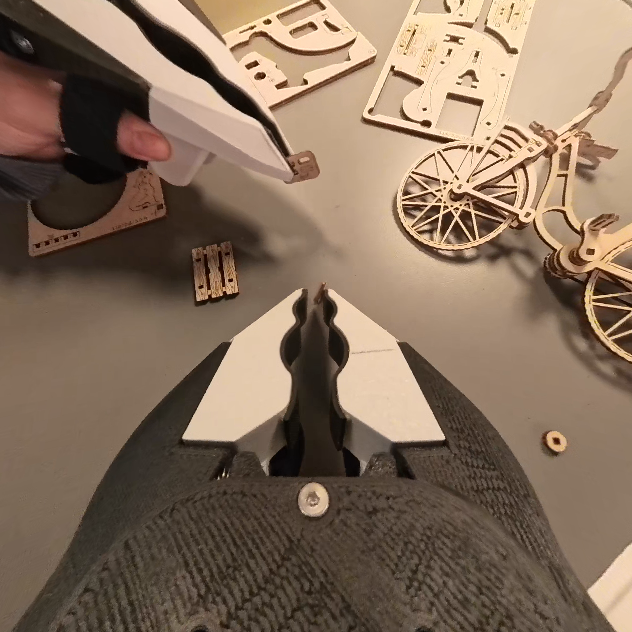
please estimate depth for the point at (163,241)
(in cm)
17.1 cm
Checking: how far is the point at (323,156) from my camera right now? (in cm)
18.3 cm
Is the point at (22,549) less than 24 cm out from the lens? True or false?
True
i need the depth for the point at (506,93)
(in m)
0.185 m
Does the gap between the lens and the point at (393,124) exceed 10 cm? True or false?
True
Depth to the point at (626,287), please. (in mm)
130 mm
